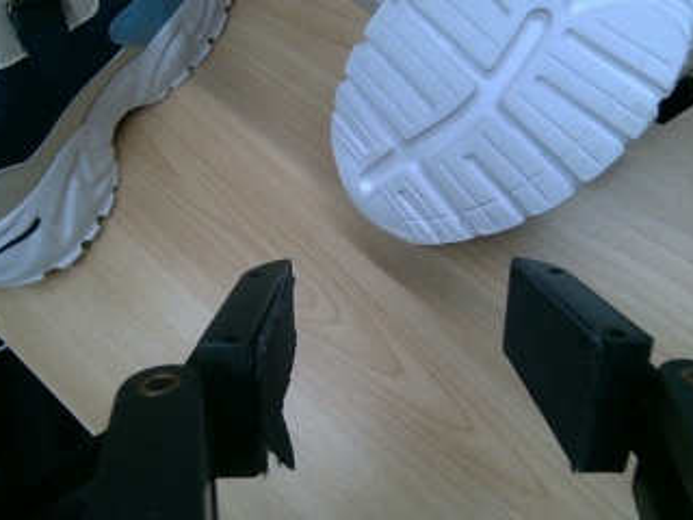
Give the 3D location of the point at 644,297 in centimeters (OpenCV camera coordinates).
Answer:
(13.0, 1.7, 20.1)

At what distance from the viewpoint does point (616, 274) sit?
0.669ft

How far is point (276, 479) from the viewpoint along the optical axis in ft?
0.693

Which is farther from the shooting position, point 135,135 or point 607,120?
point 135,135

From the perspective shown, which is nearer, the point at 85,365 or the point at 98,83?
the point at 98,83

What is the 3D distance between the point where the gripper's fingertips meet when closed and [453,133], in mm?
79

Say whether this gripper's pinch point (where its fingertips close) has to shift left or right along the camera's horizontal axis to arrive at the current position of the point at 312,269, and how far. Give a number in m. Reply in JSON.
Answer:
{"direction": "left", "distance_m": 0.028}

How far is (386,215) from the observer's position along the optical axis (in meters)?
0.191

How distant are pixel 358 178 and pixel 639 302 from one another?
0.134m

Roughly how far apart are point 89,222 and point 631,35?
0.240 m

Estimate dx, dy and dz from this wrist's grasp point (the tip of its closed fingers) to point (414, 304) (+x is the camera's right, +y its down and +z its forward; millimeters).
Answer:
(19, 14, 103)

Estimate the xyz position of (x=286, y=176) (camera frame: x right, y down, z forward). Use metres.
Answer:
(-0.029, -0.041, 0.234)

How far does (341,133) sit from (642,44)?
0.351 ft

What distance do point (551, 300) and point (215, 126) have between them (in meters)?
0.206

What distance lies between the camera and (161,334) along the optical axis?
0.230m

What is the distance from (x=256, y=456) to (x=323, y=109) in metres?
0.194

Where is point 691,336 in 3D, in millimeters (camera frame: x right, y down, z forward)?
(148, 33, 195)

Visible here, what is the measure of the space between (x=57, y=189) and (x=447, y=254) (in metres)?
0.180

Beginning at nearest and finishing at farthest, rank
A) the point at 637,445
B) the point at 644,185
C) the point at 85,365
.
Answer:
the point at 637,445, the point at 644,185, the point at 85,365

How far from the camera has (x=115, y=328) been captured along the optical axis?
0.235 metres

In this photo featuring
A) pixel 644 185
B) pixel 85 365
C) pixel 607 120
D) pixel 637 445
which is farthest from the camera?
pixel 85 365

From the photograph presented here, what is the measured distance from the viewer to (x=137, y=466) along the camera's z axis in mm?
54

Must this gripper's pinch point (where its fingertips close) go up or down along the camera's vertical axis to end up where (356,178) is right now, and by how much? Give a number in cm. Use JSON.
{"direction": "up", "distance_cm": 4.0}

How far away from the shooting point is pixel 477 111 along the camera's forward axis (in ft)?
0.528

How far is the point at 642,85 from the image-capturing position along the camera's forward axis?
137 mm

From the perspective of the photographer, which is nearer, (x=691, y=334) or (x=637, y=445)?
(x=637, y=445)

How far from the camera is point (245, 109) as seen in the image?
24.4cm
